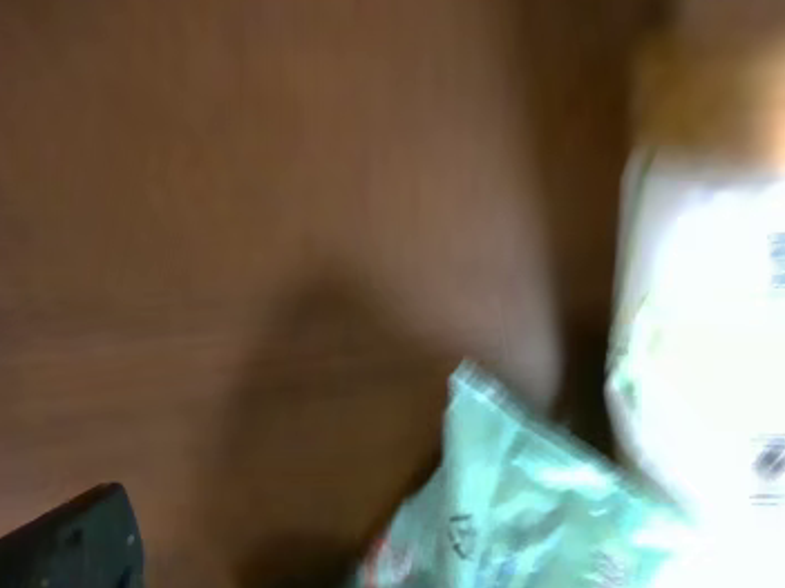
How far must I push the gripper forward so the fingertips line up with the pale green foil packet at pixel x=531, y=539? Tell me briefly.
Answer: About 4.8 centimetres along the axis.
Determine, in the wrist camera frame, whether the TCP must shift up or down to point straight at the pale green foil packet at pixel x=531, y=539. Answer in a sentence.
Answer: Move down in the image.
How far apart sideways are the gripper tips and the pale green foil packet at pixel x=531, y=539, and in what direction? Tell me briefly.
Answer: 0.8 centimetres right or so.
